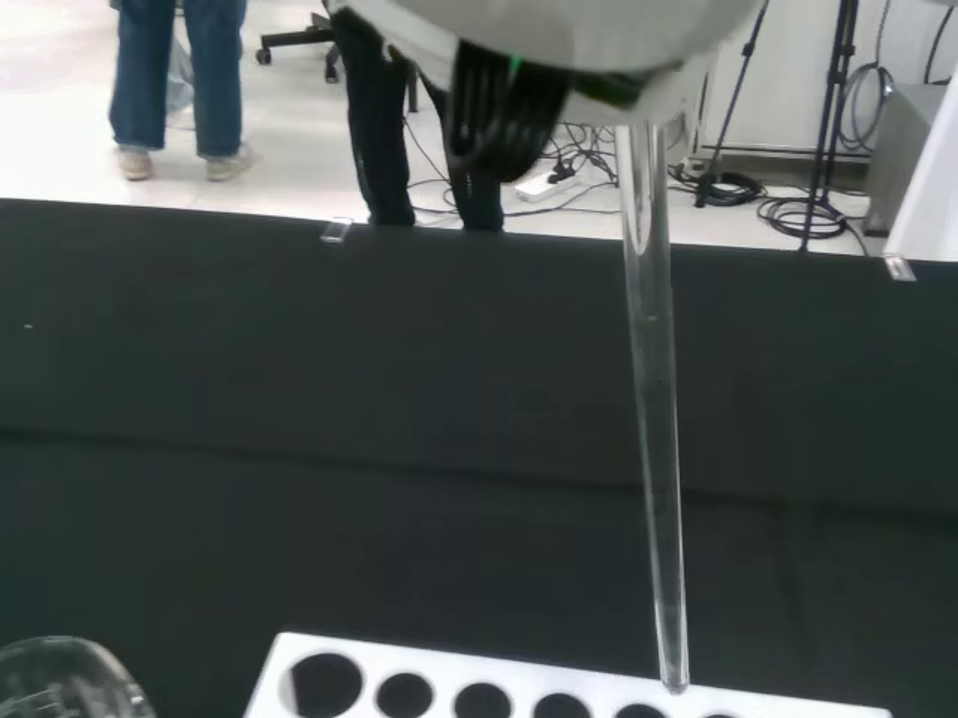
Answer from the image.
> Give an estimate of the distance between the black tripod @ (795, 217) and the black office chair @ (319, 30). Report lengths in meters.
2.227 m.
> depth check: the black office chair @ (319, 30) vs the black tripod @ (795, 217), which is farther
The black office chair.
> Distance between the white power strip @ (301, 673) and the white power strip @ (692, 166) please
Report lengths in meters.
2.698 m.
